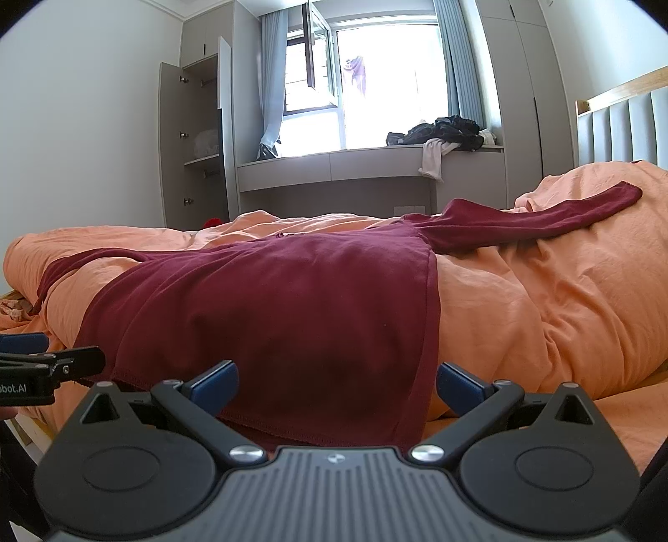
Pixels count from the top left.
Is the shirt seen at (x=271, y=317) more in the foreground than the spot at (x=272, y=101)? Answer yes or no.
Yes.
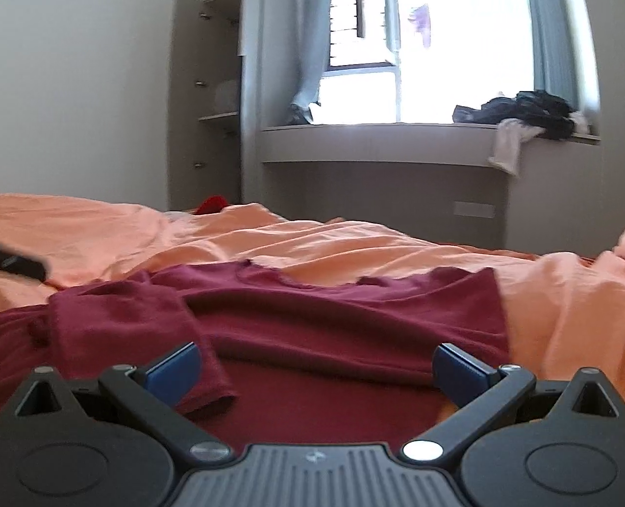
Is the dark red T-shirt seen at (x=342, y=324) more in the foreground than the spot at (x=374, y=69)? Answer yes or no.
Yes.
